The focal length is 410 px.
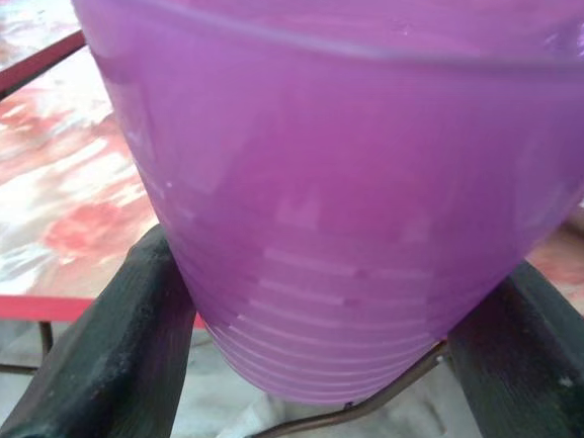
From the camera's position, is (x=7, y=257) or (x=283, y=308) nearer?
(x=283, y=308)

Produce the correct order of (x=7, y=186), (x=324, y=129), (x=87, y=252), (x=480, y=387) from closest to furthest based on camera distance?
(x=324, y=129) < (x=480, y=387) < (x=87, y=252) < (x=7, y=186)

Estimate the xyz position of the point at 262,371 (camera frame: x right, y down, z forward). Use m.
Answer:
(-0.006, 0.032, 0.085)

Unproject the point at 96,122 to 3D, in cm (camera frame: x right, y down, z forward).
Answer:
(-14.6, -7.2, 30.5)

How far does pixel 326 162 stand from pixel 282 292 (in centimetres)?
2.0

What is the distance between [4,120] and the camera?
0.32 m

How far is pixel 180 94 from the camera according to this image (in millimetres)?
50

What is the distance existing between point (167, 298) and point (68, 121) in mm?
298

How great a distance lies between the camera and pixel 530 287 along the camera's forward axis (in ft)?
0.23

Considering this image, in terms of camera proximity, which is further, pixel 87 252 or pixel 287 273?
pixel 87 252

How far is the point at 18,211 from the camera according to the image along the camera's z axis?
8.74 inches

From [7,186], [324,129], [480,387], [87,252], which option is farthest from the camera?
[7,186]

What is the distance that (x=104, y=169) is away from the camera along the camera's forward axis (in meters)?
0.25

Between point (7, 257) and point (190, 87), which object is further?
point (7, 257)

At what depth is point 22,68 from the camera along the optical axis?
48.9 cm

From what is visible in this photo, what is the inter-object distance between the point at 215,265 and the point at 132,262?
19 mm

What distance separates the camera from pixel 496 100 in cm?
4.7

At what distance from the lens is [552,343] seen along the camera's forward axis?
0.198ft

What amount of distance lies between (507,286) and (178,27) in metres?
0.06

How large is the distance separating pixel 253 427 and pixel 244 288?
2.842 feet

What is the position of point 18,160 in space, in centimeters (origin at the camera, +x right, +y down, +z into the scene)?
(-18.1, -3.9, 26.8)

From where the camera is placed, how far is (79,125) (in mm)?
302

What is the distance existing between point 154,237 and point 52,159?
23.2 centimetres
